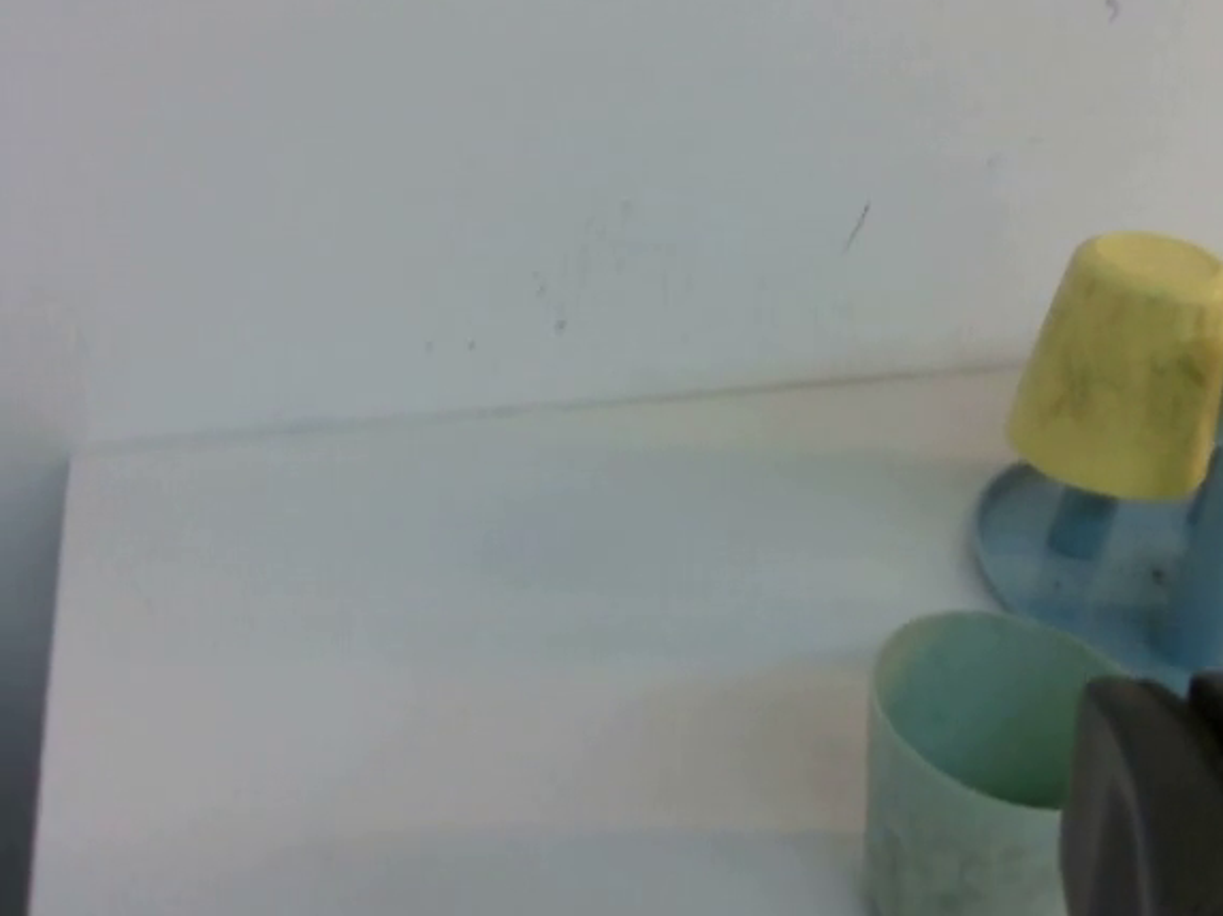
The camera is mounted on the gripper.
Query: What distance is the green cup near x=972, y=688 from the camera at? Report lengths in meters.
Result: About 0.381 meters.
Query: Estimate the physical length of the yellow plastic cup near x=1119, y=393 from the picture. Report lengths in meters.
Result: 0.096 meters.
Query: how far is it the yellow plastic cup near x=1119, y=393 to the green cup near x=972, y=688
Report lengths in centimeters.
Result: Somewhere around 14.3 centimeters.
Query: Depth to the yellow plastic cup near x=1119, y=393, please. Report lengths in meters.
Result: Maybe 0.466 meters.
